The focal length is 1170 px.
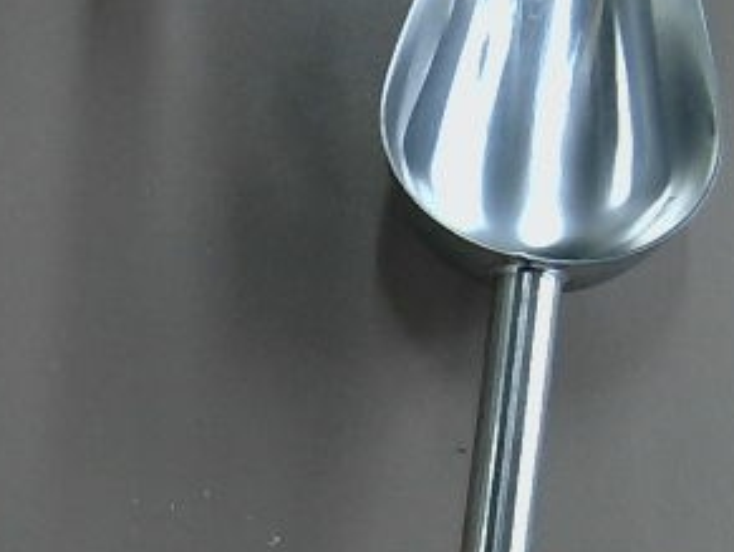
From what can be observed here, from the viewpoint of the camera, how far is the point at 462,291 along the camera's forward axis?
0.38m

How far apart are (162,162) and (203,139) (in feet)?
0.05

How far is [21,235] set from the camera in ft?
1.23

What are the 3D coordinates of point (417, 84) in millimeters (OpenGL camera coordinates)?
(14, 57, -360)

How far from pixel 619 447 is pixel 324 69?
0.508 ft

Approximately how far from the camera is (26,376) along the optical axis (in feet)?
1.19

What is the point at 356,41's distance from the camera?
0.40m

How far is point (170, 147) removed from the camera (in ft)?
1.27

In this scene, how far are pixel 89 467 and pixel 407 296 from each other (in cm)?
11.5

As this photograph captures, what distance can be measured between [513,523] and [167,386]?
120 millimetres

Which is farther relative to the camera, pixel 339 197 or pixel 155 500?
pixel 339 197

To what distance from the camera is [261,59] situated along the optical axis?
397 mm

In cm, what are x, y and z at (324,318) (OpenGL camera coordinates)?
(-1.4, -1.4, -37.3)

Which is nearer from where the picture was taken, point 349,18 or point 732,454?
point 732,454

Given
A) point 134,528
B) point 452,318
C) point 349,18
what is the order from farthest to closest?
point 349,18
point 452,318
point 134,528

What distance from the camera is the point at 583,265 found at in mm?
334

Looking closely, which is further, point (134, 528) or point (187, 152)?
point (187, 152)

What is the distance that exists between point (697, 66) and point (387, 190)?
0.325 feet

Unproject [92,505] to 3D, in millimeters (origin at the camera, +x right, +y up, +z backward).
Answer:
(-85, -71, -352)

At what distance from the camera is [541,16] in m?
0.39

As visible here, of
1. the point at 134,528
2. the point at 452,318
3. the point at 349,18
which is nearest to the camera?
the point at 134,528

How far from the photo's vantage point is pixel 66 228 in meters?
0.38

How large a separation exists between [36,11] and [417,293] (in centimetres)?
16.2
